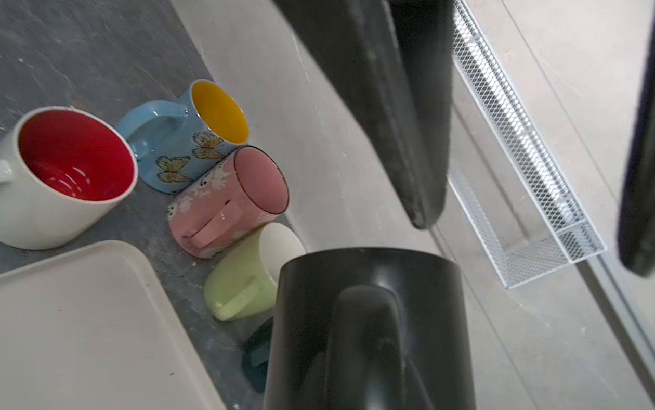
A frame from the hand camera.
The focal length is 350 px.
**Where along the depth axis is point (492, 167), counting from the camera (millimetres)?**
541 millimetres

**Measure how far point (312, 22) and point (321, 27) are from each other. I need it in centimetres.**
0.2 centimetres

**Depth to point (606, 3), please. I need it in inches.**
17.3 inches

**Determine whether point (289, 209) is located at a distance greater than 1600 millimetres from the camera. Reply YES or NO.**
NO

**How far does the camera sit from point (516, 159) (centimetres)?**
48.1 centimetres

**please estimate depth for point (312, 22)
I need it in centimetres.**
6.3 centimetres

